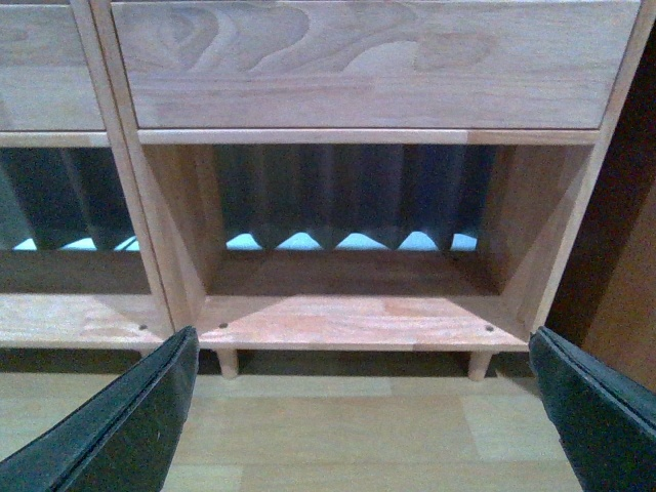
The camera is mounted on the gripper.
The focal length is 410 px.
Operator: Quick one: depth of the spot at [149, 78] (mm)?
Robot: 435
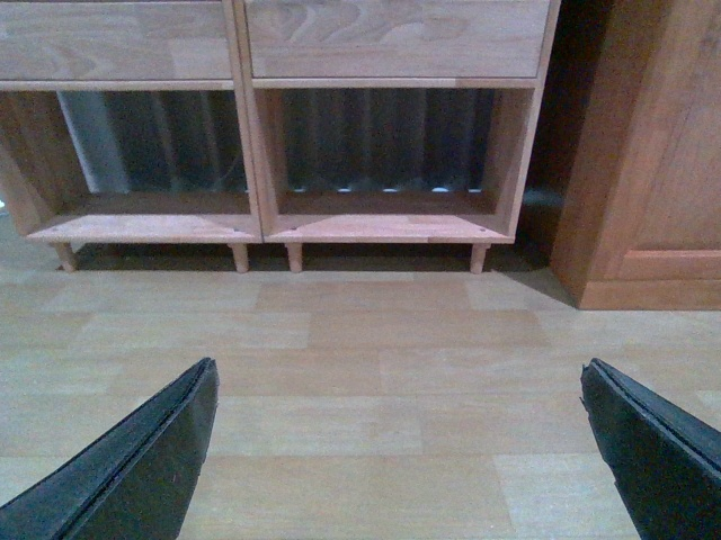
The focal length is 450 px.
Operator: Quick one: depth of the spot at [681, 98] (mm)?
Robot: 794
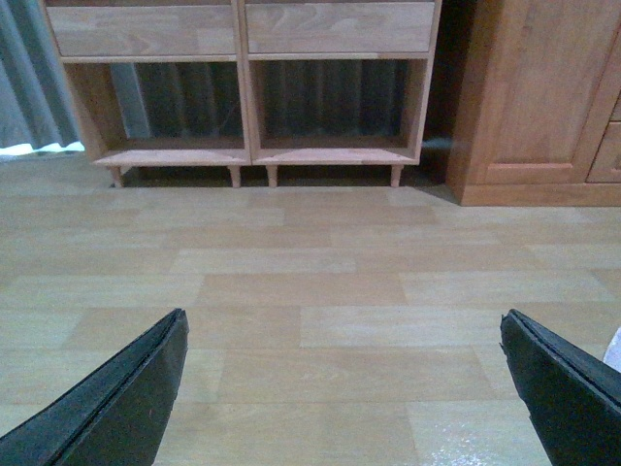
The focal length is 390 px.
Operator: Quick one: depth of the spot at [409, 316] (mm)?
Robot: 852
